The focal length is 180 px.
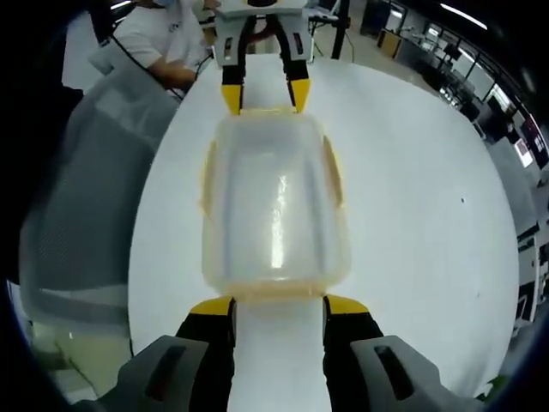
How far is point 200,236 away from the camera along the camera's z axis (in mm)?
204

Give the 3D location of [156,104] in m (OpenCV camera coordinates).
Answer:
(-0.239, -0.214, 0.255)

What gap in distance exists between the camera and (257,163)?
8.88 inches

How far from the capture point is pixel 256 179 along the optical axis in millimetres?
215

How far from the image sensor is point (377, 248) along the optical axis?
0.202 metres

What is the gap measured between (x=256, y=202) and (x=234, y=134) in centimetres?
12.2

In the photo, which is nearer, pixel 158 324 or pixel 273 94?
pixel 158 324

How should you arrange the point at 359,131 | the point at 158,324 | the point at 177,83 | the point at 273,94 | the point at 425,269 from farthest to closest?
1. the point at 177,83
2. the point at 273,94
3. the point at 359,131
4. the point at 425,269
5. the point at 158,324

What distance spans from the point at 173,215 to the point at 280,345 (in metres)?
0.205

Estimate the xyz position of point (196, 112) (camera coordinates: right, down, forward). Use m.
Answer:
(-0.154, -0.191, 0.285)

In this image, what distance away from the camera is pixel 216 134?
260mm

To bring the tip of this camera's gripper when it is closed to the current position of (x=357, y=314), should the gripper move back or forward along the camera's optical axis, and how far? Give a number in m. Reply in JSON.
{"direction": "back", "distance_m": 0.049}

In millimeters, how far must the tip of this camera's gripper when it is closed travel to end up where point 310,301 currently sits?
70

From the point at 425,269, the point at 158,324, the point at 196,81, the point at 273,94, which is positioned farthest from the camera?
the point at 196,81

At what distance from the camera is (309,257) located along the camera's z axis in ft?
0.588

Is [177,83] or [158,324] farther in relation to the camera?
[177,83]

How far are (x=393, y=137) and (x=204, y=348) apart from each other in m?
0.389

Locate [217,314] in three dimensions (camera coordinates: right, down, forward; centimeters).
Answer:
(-3.1, 5.3, 8.0)

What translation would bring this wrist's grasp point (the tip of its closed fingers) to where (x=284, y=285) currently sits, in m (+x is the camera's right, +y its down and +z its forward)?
(-0.004, 0.016, 0.040)

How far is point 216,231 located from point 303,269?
0.102 metres

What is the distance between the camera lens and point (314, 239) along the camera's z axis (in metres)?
0.187

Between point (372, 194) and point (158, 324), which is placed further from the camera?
point (372, 194)

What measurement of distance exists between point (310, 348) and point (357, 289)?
0.283ft

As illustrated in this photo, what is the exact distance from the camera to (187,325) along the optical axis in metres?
0.066

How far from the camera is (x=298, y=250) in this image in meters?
0.182

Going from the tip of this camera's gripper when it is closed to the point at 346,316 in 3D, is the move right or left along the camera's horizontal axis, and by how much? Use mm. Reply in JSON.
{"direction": "right", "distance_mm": 25}

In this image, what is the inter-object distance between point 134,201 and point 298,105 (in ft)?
0.907
